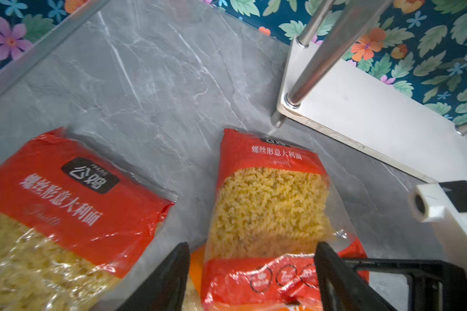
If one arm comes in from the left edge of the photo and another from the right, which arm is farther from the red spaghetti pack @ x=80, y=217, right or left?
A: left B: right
B: right
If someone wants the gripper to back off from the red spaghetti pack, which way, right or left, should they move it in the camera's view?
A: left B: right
B: right
